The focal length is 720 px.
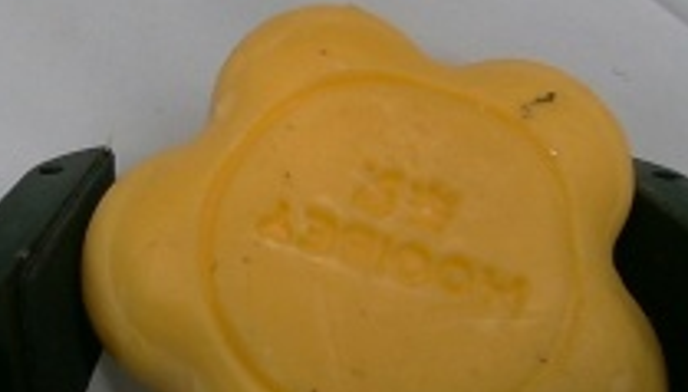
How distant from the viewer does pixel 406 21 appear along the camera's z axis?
12.2 centimetres

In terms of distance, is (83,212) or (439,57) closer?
(83,212)

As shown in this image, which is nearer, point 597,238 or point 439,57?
point 597,238

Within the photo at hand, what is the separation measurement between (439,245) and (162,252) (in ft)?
0.08

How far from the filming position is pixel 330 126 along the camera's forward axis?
6.6cm

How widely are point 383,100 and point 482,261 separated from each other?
1.7cm

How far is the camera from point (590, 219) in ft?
0.22

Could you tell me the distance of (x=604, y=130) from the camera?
7.1 cm

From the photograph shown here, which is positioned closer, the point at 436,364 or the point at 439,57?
the point at 436,364

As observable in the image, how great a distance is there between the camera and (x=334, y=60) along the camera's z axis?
6.9cm

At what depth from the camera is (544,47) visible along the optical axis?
0.402ft

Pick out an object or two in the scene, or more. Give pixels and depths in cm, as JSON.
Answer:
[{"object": "yellow flower-shaped soap", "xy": [380, 304], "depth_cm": 6.1}]

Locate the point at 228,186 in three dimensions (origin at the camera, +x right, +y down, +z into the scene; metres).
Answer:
(-0.010, -0.001, 0.064)

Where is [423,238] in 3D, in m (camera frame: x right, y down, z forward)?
(0.007, 0.004, 0.063)

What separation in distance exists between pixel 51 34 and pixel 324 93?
70 mm

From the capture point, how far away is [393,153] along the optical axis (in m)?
0.07

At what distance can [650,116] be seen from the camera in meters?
0.12
